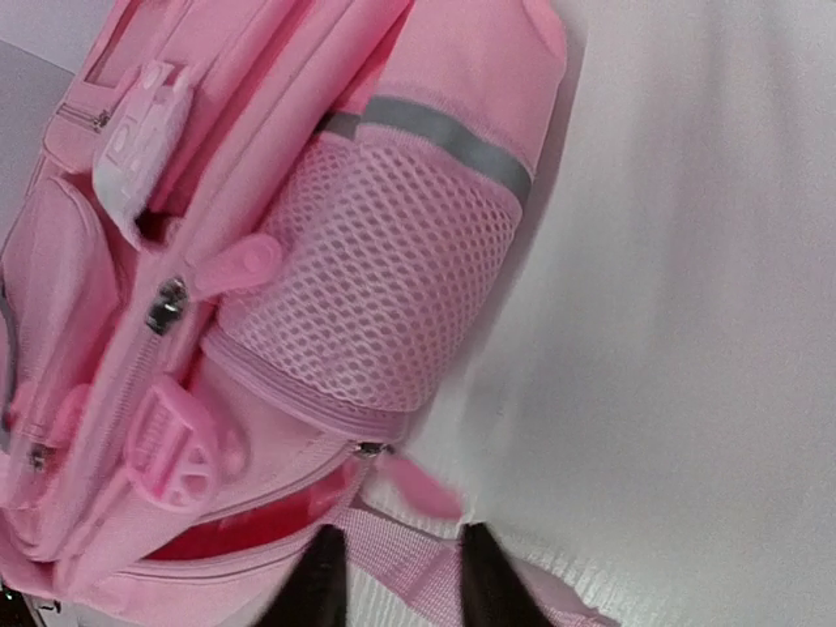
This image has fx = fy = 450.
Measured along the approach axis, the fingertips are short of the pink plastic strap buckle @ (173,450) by 3.0 cm.
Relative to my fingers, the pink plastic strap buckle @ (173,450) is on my left.
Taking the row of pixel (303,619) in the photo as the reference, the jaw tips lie above it.
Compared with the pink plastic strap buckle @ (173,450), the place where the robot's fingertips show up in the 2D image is lower.
